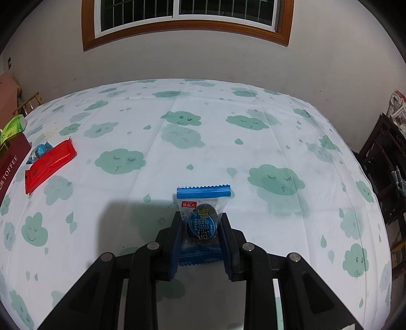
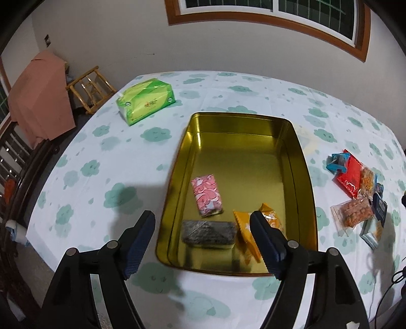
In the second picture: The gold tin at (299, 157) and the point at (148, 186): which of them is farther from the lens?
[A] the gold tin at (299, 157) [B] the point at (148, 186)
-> B
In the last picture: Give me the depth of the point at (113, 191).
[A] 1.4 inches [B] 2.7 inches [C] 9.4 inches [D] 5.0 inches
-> C
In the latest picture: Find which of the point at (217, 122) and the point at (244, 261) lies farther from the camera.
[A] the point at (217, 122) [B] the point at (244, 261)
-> A
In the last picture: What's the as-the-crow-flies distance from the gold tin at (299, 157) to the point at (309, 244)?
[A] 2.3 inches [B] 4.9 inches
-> B
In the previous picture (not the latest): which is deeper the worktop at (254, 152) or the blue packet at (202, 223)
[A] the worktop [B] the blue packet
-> A
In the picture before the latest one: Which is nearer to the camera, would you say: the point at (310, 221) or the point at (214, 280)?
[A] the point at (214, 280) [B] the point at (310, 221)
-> A
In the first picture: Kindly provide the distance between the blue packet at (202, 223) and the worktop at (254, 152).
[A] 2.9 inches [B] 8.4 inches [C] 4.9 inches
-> C
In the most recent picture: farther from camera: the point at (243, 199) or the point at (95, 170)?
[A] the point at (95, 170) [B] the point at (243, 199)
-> A
